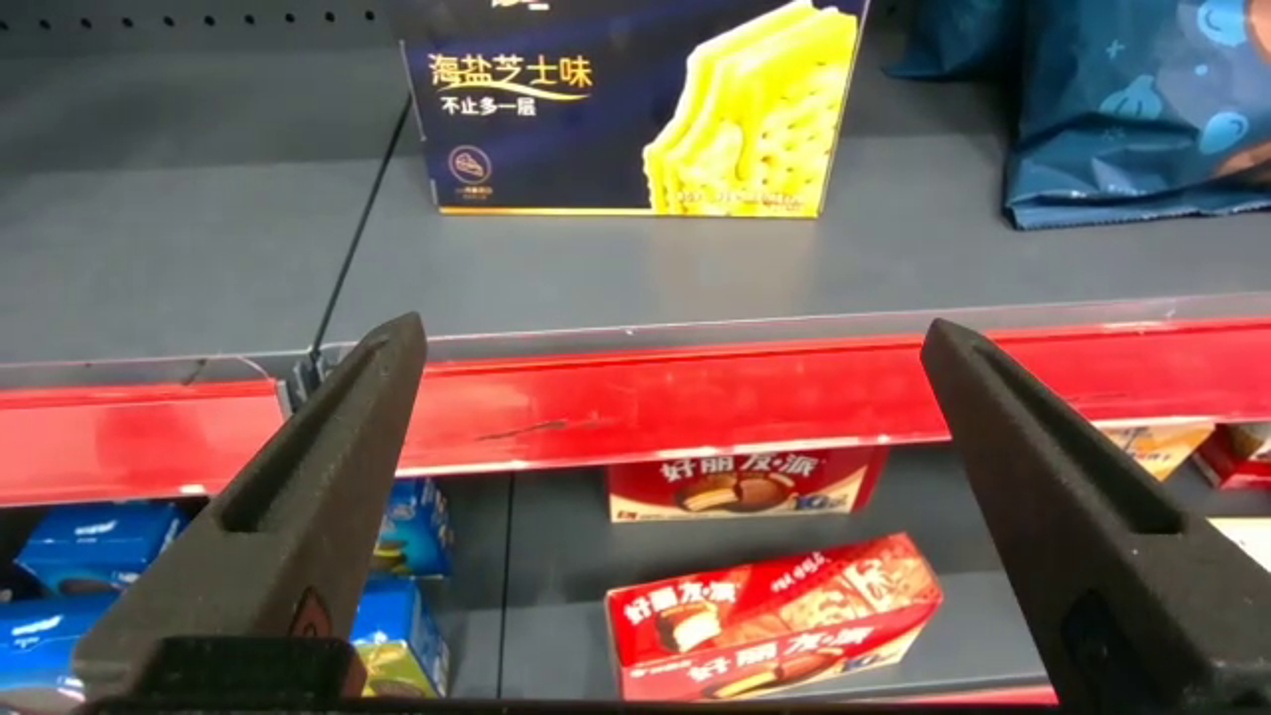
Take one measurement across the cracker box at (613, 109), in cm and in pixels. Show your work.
Physical span ≈ 15.5 cm
Opposite edges: (414, 109), (843, 109)
Span in the image = 843 − 414 = 429 px
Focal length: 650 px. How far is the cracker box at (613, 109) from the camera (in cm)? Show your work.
Depth = focal length × physical span / span in the image = 650 × 15.5 / 429 = 23.5 cm
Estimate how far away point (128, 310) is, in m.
0.230
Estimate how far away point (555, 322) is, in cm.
22.1
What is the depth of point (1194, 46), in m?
0.238
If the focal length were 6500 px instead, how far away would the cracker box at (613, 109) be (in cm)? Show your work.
Depth = focal length × physical span / span in the image = 6500 × 15.5 / 429 = 234.8 cm
